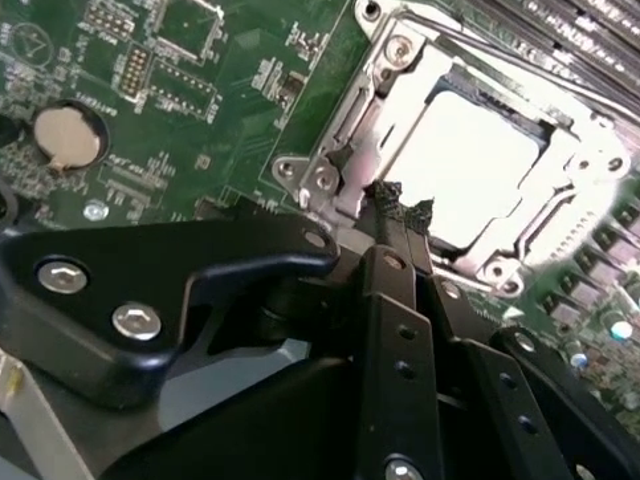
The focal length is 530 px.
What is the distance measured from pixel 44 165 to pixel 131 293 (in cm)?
12.8

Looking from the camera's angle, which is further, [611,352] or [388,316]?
[611,352]

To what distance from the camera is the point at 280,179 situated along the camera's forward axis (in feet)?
0.59

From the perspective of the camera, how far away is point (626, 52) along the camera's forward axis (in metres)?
0.15

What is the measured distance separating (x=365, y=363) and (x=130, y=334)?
0.03 metres

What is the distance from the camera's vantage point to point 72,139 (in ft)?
0.56

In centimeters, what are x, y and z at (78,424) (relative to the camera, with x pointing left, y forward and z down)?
(3.1, 6.8, 2.4)

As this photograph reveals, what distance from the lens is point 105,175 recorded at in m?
0.18

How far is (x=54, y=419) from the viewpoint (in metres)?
0.07

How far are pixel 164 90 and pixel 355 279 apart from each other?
9.4cm

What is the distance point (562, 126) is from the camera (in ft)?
0.53

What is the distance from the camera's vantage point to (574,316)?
191 mm

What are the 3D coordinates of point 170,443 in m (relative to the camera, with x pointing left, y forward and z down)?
(0.018, 0.063, 0.024)

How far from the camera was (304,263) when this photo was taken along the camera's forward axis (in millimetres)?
108

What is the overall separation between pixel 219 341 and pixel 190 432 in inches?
1.48

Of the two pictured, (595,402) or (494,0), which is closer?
(595,402)

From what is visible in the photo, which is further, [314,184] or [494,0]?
[314,184]
